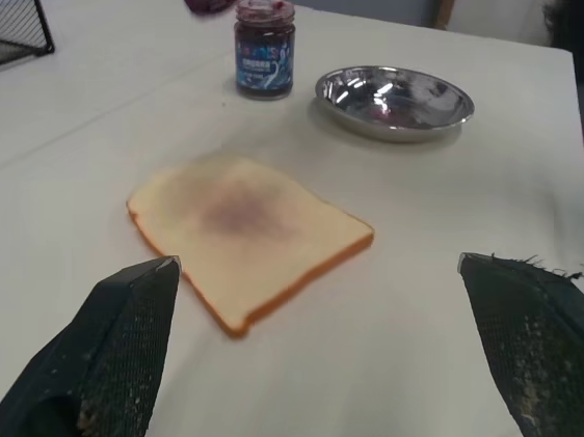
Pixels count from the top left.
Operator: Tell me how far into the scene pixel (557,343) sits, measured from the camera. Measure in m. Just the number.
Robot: 0.066
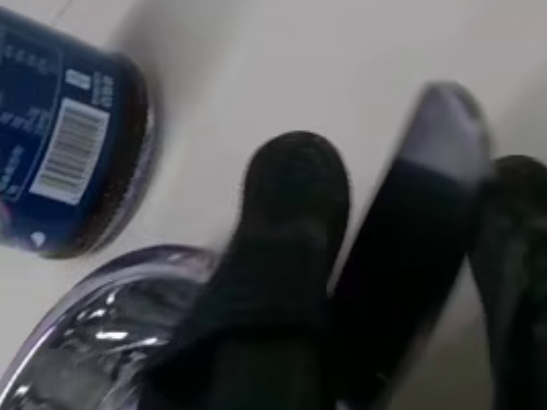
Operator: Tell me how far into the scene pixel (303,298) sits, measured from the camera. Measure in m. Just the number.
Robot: 0.071
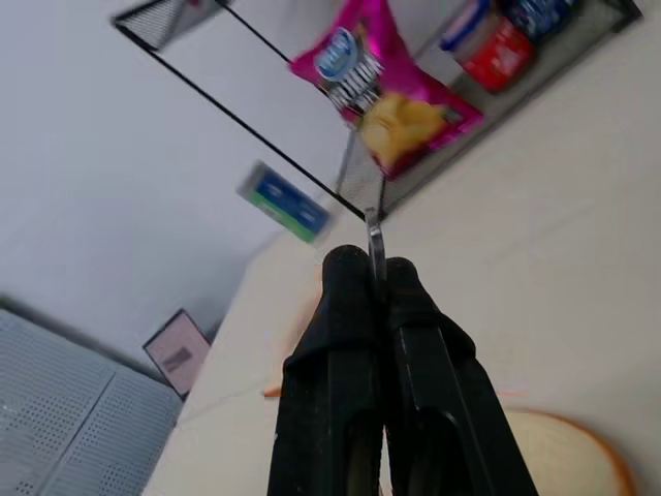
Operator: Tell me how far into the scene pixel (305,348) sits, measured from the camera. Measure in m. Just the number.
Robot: 0.067
